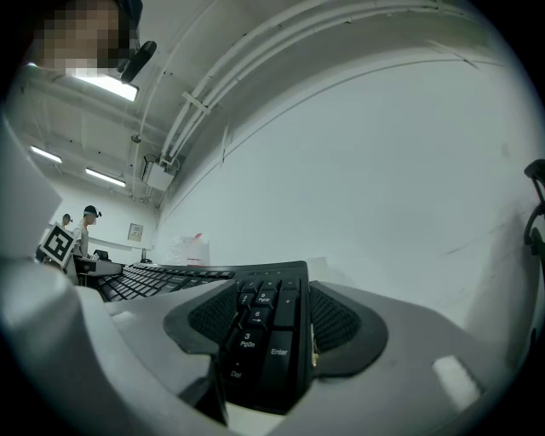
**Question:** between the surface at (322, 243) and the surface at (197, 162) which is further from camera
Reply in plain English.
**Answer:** Comparing the surface at (197, 162) and the surface at (322, 243), the more distant object is the surface at (197, 162).

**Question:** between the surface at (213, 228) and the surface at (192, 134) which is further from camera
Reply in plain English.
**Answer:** Comparing the surface at (192, 134) and the surface at (213, 228), the more distant object is the surface at (192, 134).

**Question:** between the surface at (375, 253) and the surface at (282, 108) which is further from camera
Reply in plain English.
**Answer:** Comparing the surface at (282, 108) and the surface at (375, 253), the more distant object is the surface at (282, 108).

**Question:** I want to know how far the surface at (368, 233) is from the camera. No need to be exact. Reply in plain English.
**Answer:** The distance between the lens and the surface at (368, 233) is 38 cm.

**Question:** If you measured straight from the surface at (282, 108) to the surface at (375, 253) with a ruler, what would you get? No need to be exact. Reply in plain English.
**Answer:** The distance from the surface at (282, 108) to the surface at (375, 253) is 115 cm.

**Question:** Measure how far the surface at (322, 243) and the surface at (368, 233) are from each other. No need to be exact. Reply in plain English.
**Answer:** The distance from the surface at (322, 243) to the surface at (368, 233) is 17 cm.

